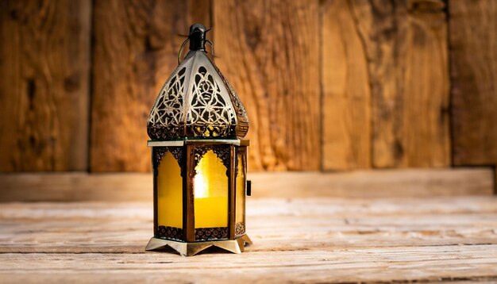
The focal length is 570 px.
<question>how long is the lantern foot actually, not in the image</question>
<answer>10.5 centimetres</answer>
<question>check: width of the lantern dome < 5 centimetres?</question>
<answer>Nope</answer>
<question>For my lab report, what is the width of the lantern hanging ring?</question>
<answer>4.1 centimetres</answer>
